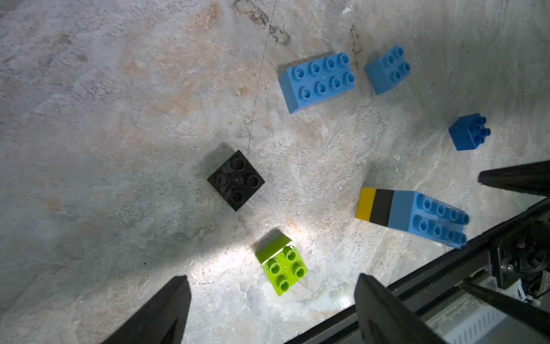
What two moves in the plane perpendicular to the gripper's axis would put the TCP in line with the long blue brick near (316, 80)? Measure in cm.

right 3.9 centimetres, up 8.1 centimetres

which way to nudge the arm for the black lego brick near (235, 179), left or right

left

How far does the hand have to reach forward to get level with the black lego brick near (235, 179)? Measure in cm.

6.5 centimetres

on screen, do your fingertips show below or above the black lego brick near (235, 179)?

below

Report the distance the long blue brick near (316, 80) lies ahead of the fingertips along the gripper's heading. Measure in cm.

12.1 centimetres

